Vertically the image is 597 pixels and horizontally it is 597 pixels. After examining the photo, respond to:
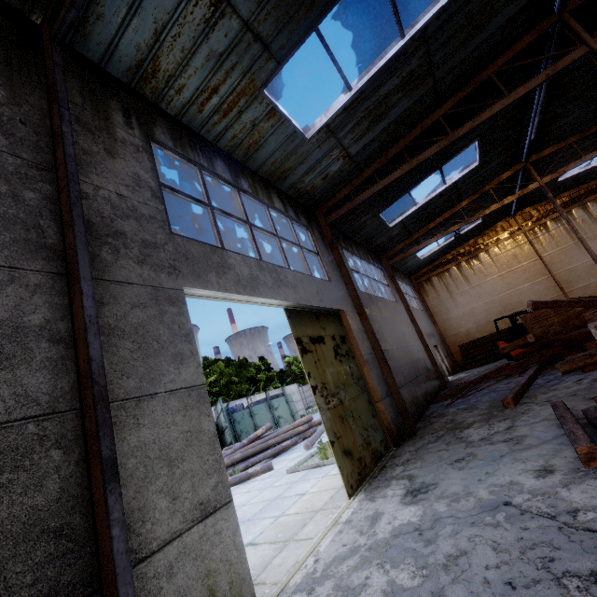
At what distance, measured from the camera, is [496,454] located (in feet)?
16.8

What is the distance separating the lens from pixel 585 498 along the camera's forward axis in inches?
127

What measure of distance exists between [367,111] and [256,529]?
10175 mm

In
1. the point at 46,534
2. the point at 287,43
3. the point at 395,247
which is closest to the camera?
the point at 46,534

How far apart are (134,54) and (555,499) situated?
8.60 m

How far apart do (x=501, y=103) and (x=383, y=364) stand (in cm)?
795

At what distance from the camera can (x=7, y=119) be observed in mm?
3238

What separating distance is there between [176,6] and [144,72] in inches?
44.8

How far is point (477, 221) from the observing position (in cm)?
1967

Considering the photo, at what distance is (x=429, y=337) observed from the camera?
1903 cm

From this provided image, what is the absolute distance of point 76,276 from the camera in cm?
292

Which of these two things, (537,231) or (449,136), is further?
(537,231)

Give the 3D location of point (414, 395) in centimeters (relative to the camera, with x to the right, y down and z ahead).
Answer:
(418, 351, 1074)

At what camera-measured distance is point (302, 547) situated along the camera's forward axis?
4.60 meters

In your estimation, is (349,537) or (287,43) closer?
(349,537)

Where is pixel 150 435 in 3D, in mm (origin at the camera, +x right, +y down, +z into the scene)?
(-1471, 1360, 2971)

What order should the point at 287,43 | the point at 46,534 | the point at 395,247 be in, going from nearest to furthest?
the point at 46,534 < the point at 287,43 < the point at 395,247

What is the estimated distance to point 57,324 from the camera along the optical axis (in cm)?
275

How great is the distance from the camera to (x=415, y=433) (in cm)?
825

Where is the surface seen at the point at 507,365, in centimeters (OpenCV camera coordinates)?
(1008, 321, 1437)

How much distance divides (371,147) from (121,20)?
22.5ft

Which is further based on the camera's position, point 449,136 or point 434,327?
point 434,327

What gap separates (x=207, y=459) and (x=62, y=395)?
1.60 meters
